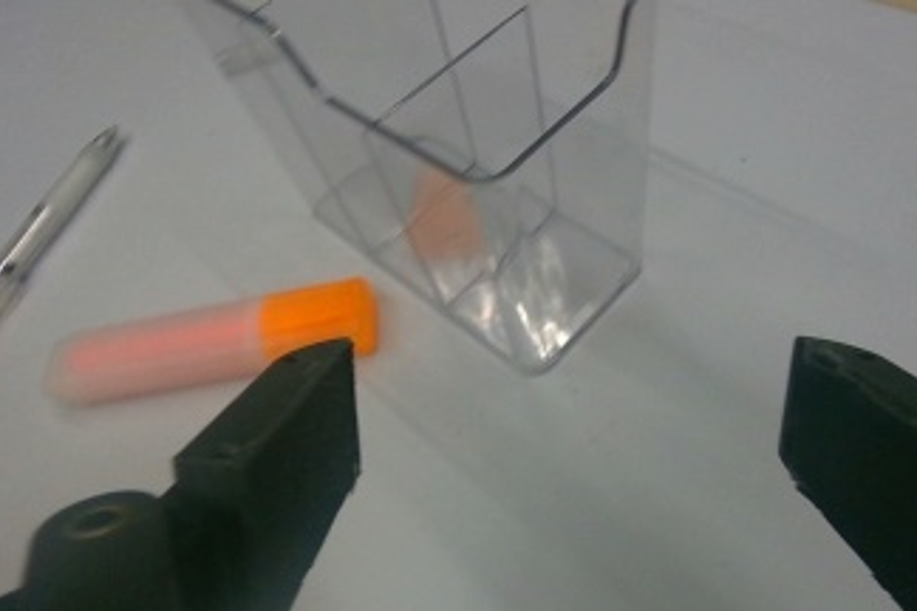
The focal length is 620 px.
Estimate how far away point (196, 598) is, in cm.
6.7
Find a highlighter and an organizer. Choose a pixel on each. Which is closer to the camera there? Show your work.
Highlighter: at (208, 346), depth ≈ 20.4 cm
Organizer: at (448, 111), depth ≈ 27.3 cm
Depths: 20.4 < 27.3
Closer to the camera: highlighter
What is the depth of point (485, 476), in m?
0.181
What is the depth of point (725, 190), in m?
0.224
